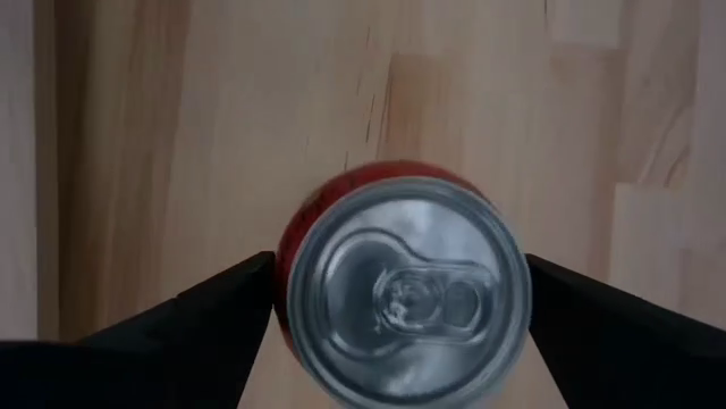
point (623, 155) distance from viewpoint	21.4 centimetres.
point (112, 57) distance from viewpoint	18.9 centimetres.
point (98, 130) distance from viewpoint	18.9 centimetres.
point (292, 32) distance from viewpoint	19.8 centimetres.
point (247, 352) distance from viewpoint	8.6 centimetres.
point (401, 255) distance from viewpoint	8.1 centimetres.
